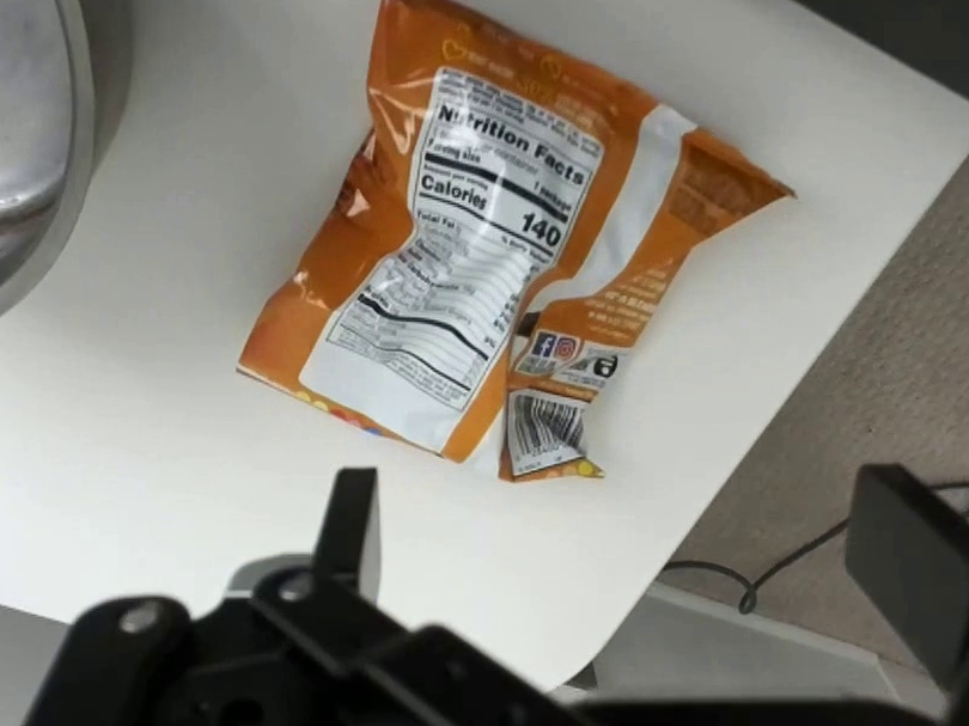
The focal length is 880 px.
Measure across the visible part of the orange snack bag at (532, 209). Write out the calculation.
Actual size ≈ 12.9 cm
Opposite edges: (423, 448), (597, 68)
Size in pixels = √((597 - 423)² + (448 - 68)²) = 418 px
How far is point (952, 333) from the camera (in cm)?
117.8
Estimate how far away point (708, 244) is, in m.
0.30
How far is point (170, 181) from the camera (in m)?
0.28
